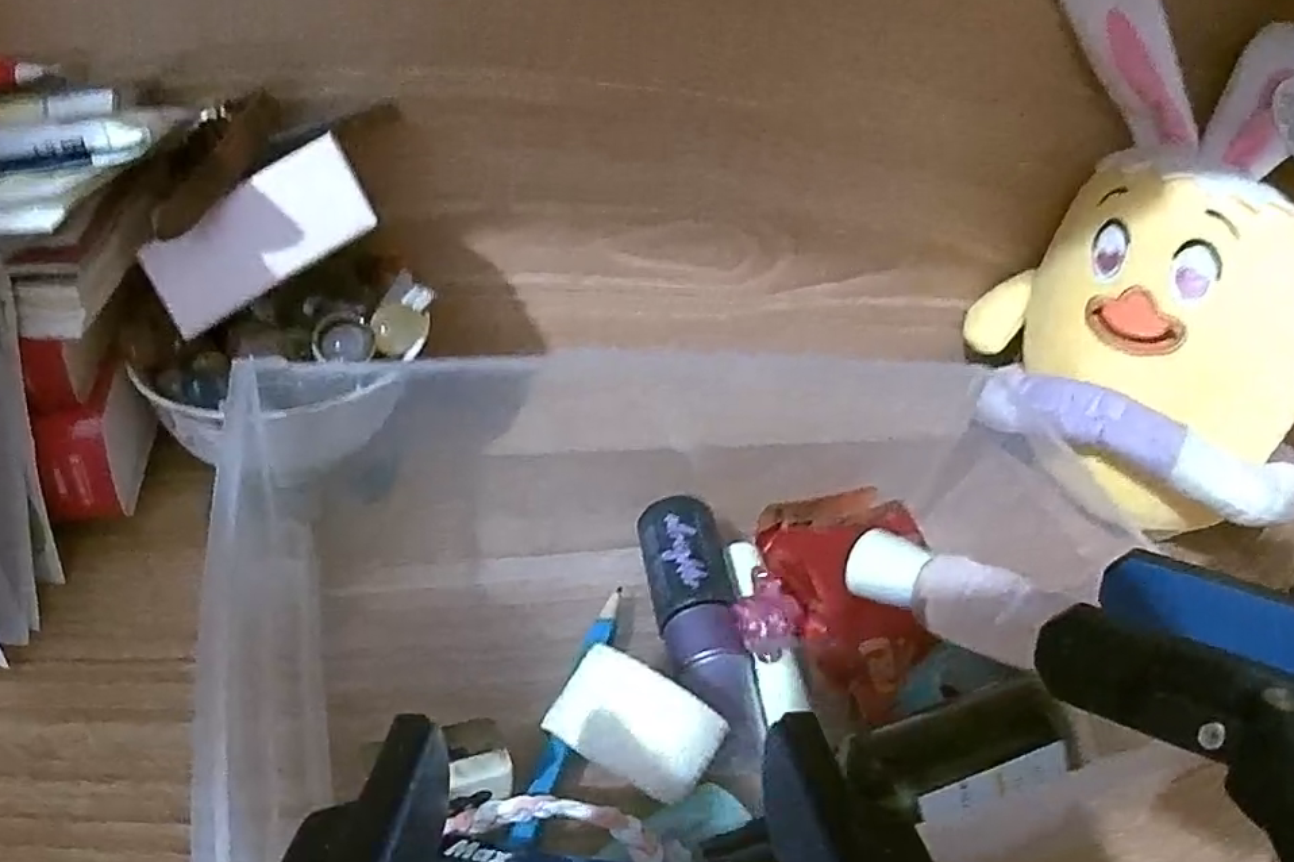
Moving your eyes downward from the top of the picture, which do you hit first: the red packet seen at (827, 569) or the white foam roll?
the red packet
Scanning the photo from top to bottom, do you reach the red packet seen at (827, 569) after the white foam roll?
no
